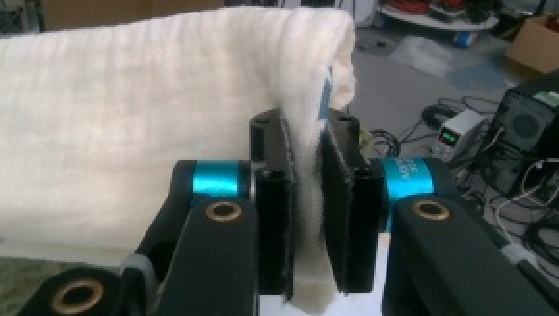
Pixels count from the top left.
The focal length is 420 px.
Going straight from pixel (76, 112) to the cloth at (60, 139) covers 1.3 cm.
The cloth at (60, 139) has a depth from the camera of 16.5 cm.
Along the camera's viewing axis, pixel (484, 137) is 152.6 cm out.
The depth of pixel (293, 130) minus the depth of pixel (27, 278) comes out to -13.3 cm.
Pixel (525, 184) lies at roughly 149.2 cm from the camera.
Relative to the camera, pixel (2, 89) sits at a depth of 16.6 cm.
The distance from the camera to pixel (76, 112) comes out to 16.5 cm.
